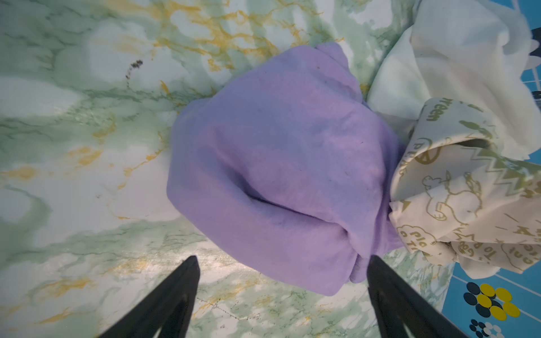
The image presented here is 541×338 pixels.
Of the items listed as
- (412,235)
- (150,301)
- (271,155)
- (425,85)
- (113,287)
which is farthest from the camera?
(425,85)

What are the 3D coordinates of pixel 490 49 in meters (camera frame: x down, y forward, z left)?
(-0.105, 0.197, -0.219)

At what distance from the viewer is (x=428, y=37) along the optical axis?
0.24 meters

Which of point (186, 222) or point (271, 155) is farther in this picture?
point (186, 222)

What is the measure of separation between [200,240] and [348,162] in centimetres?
15.9

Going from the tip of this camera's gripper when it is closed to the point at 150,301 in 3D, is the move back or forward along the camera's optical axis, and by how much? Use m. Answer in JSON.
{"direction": "back", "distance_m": 0.030}

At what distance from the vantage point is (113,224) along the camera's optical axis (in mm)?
149

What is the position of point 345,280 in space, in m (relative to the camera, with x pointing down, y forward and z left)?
(0.126, 0.205, -0.068)

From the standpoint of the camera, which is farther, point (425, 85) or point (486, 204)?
point (425, 85)

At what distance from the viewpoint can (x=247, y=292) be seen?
217 millimetres

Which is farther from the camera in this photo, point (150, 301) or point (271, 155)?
point (271, 155)

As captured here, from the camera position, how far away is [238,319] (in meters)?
0.22

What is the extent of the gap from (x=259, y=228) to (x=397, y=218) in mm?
153

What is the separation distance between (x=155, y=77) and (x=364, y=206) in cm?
20.8

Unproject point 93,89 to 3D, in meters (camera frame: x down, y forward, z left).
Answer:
(-0.044, 0.133, 0.133)

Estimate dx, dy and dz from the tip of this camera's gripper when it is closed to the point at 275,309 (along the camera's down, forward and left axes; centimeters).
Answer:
(13.2, 14.6, 0.8)

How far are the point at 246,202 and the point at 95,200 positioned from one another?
0.381 feet

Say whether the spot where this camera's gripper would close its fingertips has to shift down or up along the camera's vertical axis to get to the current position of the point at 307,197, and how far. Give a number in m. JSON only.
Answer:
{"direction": "up", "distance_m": 0.022}

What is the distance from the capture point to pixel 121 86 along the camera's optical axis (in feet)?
0.46

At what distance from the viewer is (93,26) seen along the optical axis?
0.421ft

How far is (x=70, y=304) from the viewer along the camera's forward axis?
0.14 metres

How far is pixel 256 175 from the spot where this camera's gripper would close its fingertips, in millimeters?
59

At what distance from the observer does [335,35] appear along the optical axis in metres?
0.22

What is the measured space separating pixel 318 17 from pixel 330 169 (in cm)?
16.2

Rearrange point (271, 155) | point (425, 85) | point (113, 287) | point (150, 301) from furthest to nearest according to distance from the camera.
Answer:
point (425, 85) > point (113, 287) > point (271, 155) > point (150, 301)

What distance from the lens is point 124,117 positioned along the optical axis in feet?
0.47

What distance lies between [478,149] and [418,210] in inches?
2.76
